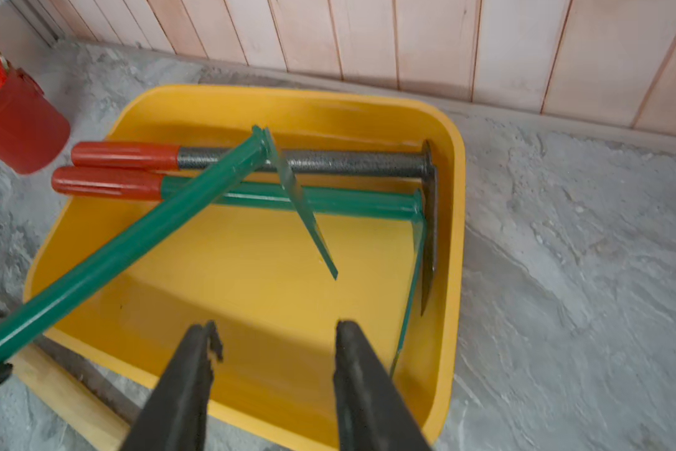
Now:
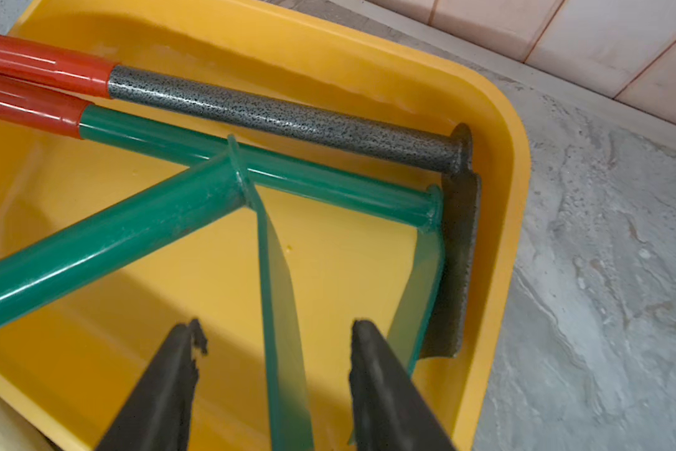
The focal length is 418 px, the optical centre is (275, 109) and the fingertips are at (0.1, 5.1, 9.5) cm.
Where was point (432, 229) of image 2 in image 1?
[418, 219]
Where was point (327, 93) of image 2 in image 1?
[330, 142]
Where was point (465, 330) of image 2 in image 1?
[437, 286]
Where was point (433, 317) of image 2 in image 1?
[421, 284]
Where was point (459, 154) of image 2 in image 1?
[424, 160]
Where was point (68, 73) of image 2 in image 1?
[148, 157]
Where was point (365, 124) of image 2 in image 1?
[357, 153]
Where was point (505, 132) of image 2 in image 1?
[447, 136]
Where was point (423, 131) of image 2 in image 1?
[399, 152]
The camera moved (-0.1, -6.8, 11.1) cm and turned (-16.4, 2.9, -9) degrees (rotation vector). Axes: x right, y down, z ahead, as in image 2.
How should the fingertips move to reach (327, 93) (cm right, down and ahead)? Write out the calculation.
Match in image 1: (330, 142)
Lens distortion: small
Corrected for the turn = (330, 142) rotated by (16.4, -2.9, 9) degrees = (313, 28)
Disparity in y = 28 − 93 = -65 px
Pixels from centre = 28 − 109 = -81 px
Depth = (focal length × move down − pixels from centre × move ahead) ÷ disparity = (418 × (-6.8) − (-81) × 11.1) ÷ (-65) = (-2842.4 − (-899.1)) ÷ (-65) = -1943.3 ÷ (-65) = 29.9 cm
Right of the camera = (x − centre x) × depth ÷ focal length = (327 − 275) × 29.9 ÷ 418 = 3.7 cm
Down from the camera = (y − centre y) × depth ÷ focal length = (93 − 109) × 29.9 ÷ 418 = -1.1 cm
Offset = (right, down, depth) − fingertips = (3.7, -1.1, 29.9) − (0.1, 5.1, 9.5) = (3.6, -6.2, 20.4) cm
Would the fingertips close on that exact spot? no
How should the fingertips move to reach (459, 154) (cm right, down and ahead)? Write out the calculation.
Match in image 1: (424, 160)
Lens distortion: small
Corrected for the turn = (424, 160) rotated by (16.4, -2.9, 9) degrees = (400, 61)
Disparity in y = 61 − 154 = -93 px
Pixels from centre = 61 − 109 = -48 px
Depth = (focal length × move down − pixels from centre × move ahead) ÷ disparity = (418 × (-6.8) − (-48) × 11.1) ÷ (-93) = (-2842.4 − (-532.8)) ÷ (-93) = -2309.6 ÷ (-93) = 24.8 cm
Right of the camera ≈ 10.9 cm
Down from the camera ≈ 2.5 cm
Offset = (right, down, depth) − fingertips = (10.9, 2.5, 24.8) − (0.1, 5.1, 9.5) = (10.8, -2.6, 15.3) cm
Would the fingertips close on that exact spot? no
